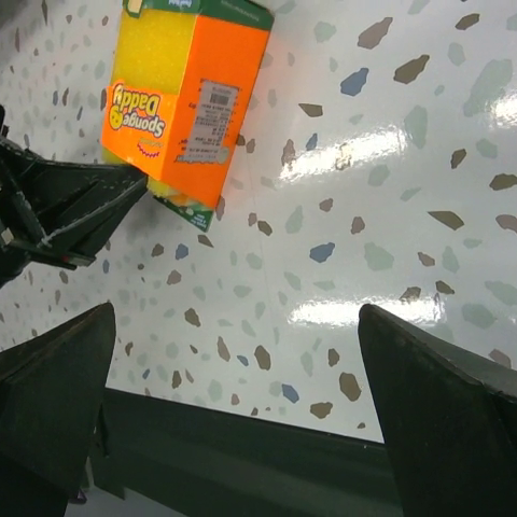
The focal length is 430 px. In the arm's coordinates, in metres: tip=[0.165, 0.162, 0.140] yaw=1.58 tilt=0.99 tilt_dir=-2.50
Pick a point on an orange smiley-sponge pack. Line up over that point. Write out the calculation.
Orange smiley-sponge pack: at (190, 54)
Spot straight below the gripper: (388, 273)
Gap right in the image ≈ -0.091 m
Gap up in the image ≈ 0.124 m
Image right, in the arm's axes = (cos(yaw), sin(yaw)) = (cos(1.58), sin(1.58)) = (-0.009, 1.000)
Image up, in the arm's axes = (-sin(yaw), cos(yaw)) = (-1.000, -0.009)
Move = gap right × image right + gap up × image up = -0.091 × (-0.009, 1.000) + 0.124 × (-1.000, -0.009) = (-0.123, -0.092) m
New position = tip + move = (0.165, 0.162) + (-0.123, -0.092) = (0.042, 0.070) m
Length of the move = √((-0.123)² + (-0.092)²) = 0.154 m
Lined up to begin with (within 0.02 m)? 0.154 ≥ 0.02, so no
